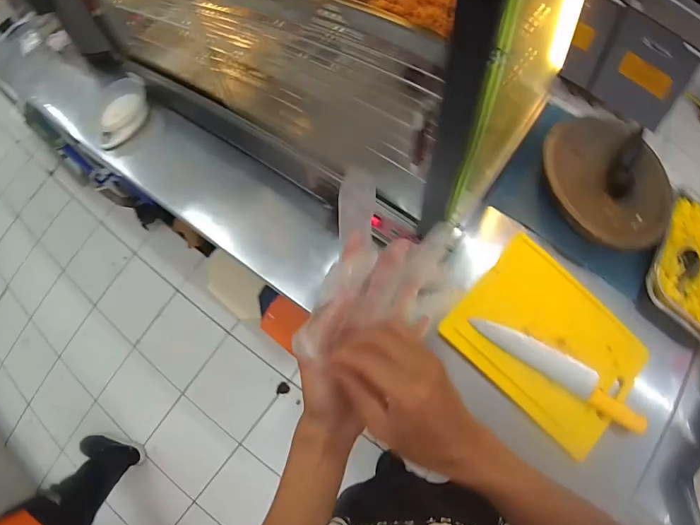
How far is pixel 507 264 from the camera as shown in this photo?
73.2 cm

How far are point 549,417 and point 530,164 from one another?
1.637ft

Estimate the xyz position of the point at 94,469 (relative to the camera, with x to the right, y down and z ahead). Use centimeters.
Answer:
(-90.3, 73.3, 121.9)

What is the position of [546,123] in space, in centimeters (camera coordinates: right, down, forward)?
(43.9, -31.1, 86.0)

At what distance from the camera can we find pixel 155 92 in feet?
2.946

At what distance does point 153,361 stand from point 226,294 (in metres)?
0.433

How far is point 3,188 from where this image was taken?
1.898m

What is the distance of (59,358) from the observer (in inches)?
62.35

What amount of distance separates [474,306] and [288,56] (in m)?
0.564

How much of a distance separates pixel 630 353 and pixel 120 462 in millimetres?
1598

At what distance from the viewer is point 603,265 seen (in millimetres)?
723

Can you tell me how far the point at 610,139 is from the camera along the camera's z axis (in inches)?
28.52

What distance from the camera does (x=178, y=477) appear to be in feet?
4.443

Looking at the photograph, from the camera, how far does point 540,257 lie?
73.5 centimetres

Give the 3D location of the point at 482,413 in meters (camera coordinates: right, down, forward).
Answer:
(0.212, 0.233, 0.630)

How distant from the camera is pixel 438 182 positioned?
0.486 m
